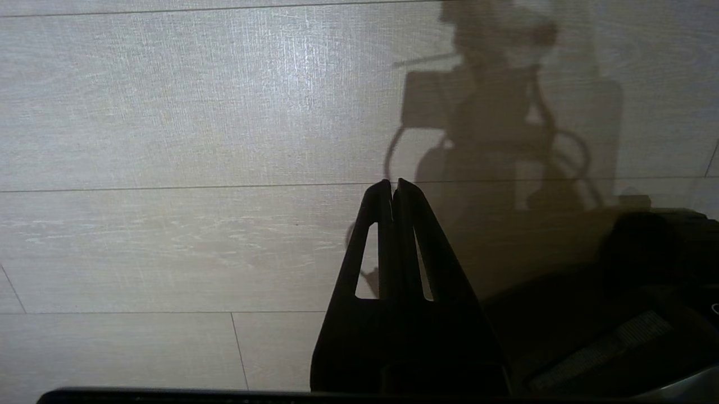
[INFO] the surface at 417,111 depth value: 41.2 cm
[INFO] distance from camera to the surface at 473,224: 46.6 cm
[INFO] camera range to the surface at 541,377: 31.1 cm
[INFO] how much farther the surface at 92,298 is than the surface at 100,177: 8.1 cm
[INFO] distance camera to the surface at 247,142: 43.0 cm
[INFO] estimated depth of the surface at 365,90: 40.4 cm
